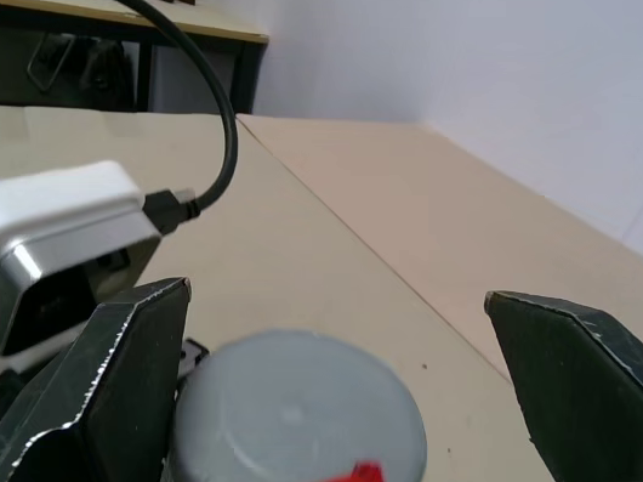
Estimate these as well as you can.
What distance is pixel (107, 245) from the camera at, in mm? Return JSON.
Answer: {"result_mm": 122}
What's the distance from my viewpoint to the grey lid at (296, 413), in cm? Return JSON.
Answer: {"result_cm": 8.3}
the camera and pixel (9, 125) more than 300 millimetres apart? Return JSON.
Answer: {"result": true}
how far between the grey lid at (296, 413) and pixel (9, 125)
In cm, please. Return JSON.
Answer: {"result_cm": 57.0}
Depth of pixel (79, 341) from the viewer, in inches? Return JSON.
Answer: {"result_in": 2.6}
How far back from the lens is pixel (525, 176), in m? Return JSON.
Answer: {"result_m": 0.743}
